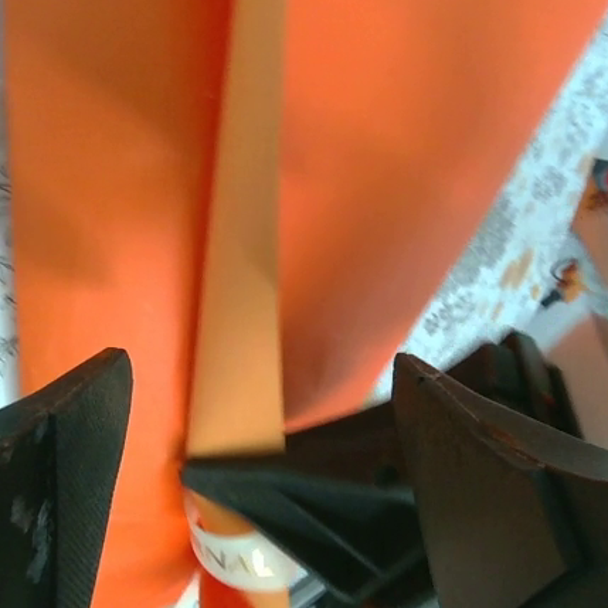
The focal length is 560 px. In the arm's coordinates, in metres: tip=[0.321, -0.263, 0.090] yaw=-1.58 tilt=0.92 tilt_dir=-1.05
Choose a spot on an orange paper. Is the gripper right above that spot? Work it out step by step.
Orange paper: pixel (428, 60)
Where the gripper would land: (131, 298)
Offset right in the image ≈ 0.126 m
Offset up in the image ≈ 0.069 m
Image right, in the arm's axes = (cos(yaw), sin(yaw)) = (cos(-1.58), sin(-1.58)) = (-0.009, -1.000)
Image up, in the arm's axes = (-sin(yaw), cos(yaw)) = (1.000, -0.009)
Move = offset right × image right + offset up × image up = 0.126 × (-0.009, -1.000) + 0.069 × (1.000, -0.009) = (0.068, -0.127) m
New position = tip + move = (0.321, -0.263) + (0.068, -0.127) = (0.389, -0.390) m
Length of the move = √(0.068² + (-0.127)²) = 0.144 m
Lined up (within 0.02 m)? 0.144 ≥ 0.02, so no
